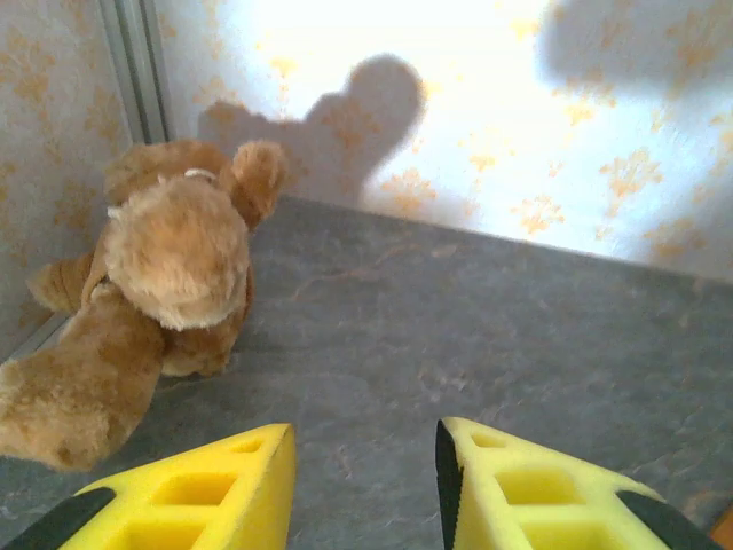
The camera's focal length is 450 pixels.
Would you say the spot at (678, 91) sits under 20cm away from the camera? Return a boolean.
false
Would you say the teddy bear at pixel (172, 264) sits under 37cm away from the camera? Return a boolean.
true
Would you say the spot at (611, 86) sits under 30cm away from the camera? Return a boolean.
false
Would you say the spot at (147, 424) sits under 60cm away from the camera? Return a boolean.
true
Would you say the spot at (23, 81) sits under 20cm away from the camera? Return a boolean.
false
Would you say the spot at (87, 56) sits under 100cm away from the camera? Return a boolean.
true
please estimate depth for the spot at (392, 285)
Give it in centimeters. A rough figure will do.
43cm
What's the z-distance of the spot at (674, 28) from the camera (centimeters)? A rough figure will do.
37cm
